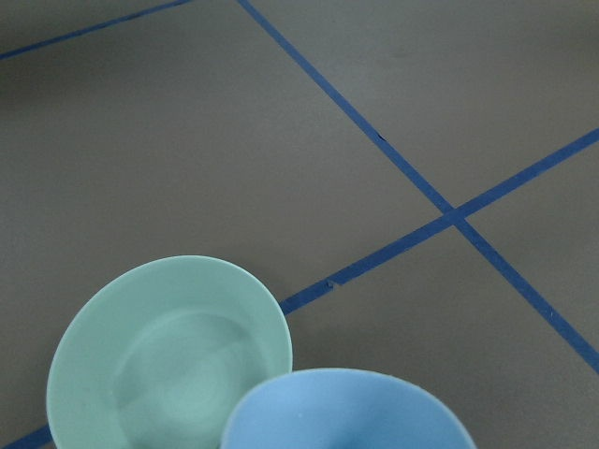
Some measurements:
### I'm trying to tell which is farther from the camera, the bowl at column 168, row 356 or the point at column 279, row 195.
The point at column 279, row 195.

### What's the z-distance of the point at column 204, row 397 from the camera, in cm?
24.3 cm.

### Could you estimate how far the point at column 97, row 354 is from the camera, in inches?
9.4 in.

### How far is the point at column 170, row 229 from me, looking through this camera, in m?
0.314 m.

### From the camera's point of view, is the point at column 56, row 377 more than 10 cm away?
Yes.

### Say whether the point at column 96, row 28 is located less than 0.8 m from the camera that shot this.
Yes.

